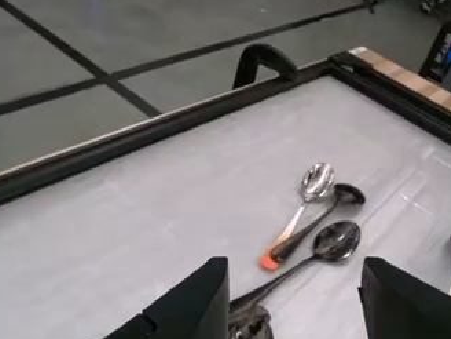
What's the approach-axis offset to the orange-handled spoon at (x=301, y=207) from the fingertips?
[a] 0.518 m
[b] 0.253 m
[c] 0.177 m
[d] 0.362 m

d

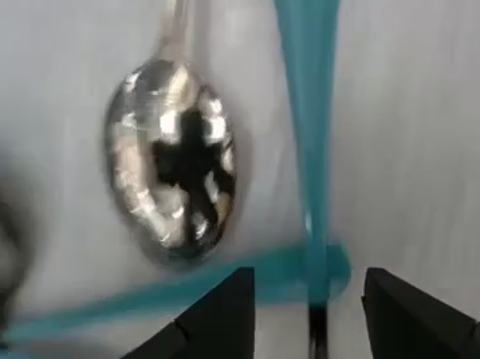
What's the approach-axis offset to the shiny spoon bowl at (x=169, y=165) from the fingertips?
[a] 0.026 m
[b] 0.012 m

b

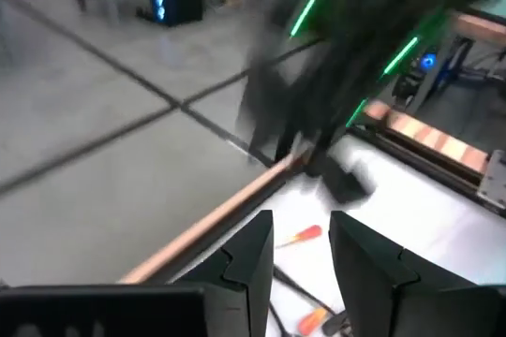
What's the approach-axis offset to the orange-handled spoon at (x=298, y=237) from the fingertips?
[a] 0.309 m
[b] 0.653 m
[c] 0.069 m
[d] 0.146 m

a

